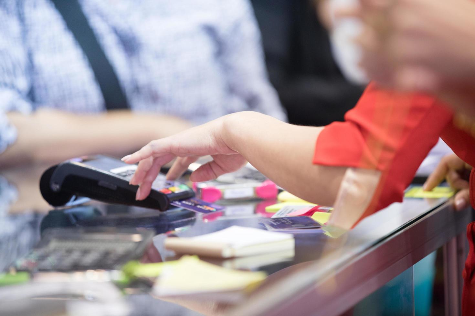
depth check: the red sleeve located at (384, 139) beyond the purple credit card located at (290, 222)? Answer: No.
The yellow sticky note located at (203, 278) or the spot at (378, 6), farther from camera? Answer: The yellow sticky note located at (203, 278) is the more distant one.
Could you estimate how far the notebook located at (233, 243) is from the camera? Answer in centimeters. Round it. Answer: 76 cm from the camera.
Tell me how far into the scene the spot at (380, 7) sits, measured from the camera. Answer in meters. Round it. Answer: 0.53 m or so.
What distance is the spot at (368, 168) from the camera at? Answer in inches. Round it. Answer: It's roughly 27 in from the lens.
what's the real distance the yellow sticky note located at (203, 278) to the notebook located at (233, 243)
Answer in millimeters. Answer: ~93 mm
